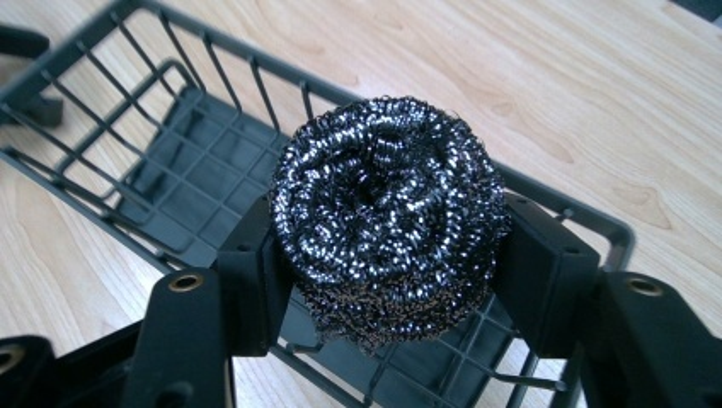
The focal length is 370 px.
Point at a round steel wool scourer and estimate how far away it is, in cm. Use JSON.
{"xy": [392, 223], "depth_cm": 7.2}
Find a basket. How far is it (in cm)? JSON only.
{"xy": [157, 158], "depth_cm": 21.4}
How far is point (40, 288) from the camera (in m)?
0.221
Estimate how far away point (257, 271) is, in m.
0.071
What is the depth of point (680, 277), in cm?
21.0
